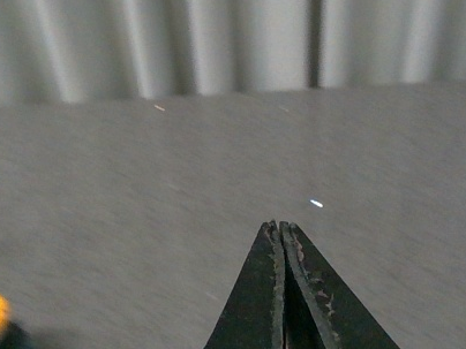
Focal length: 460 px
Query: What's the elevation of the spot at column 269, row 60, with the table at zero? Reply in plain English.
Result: It's 54 mm up.
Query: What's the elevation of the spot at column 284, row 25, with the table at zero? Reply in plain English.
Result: It's 106 mm up.
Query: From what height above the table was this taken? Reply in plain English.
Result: It's 330 mm up.
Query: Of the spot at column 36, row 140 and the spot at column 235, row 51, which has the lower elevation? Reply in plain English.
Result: The spot at column 36, row 140 is lower.
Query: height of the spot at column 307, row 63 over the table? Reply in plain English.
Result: It's 50 mm up.
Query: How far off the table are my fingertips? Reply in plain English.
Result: The tips are 256 mm up.
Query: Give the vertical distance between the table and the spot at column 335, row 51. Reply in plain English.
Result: It's 67 mm up.
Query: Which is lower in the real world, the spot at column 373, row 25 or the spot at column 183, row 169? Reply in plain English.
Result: It's the spot at column 183, row 169.
